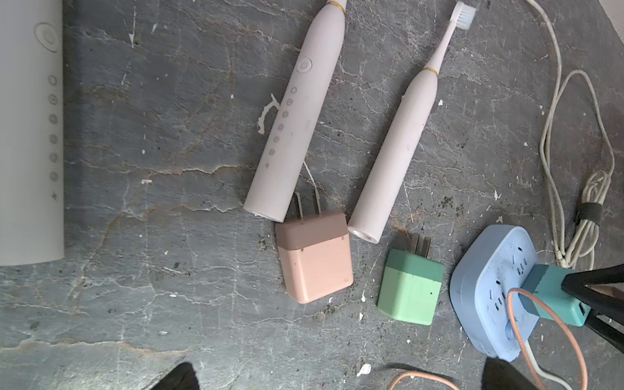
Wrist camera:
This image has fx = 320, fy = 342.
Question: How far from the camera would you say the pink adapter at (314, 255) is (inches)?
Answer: About 7in.

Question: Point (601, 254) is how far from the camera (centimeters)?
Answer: About 41cm.

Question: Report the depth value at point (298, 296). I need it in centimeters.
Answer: About 19cm.

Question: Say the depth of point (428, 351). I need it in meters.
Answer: About 0.26m.

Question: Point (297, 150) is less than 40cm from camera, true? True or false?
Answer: True.

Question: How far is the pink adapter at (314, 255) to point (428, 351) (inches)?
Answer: About 6in.

